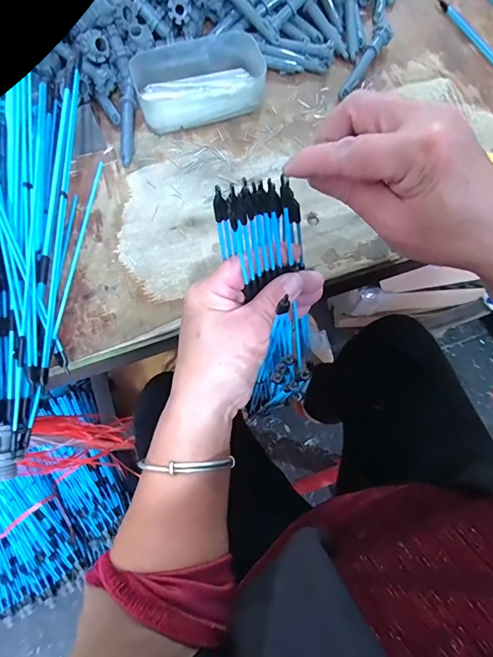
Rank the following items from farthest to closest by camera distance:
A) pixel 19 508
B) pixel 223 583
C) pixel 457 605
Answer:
1. pixel 19 508
2. pixel 223 583
3. pixel 457 605

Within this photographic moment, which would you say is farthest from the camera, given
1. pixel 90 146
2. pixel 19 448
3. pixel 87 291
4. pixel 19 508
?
pixel 19 508

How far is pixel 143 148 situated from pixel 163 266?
12.5 centimetres

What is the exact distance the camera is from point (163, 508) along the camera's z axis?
244mm

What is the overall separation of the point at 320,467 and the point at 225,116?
35.47 inches

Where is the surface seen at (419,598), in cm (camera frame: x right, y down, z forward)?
(6.9, 10.8, 16.3)

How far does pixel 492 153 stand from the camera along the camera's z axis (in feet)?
1.290

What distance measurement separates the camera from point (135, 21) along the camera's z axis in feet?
1.256

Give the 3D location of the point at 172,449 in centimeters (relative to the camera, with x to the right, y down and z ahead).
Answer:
(-4.5, 7.3, 24.8)

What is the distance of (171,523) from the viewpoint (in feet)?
0.799

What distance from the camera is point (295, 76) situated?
16.45 inches

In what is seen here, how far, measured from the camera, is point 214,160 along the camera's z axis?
381 mm

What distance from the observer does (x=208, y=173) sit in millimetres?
377

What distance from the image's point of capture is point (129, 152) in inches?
14.62

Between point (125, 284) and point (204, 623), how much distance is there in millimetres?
242

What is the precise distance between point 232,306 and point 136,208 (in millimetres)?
166

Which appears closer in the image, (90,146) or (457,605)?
(457,605)

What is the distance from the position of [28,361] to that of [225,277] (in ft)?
0.481

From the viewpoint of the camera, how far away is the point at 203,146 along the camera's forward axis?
386 millimetres

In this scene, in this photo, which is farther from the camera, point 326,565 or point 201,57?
point 201,57

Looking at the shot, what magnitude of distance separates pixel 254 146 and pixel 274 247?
0.572ft

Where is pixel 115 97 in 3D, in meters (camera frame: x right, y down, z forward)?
(-0.130, -0.228, 0.404)

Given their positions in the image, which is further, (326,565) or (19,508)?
(19,508)
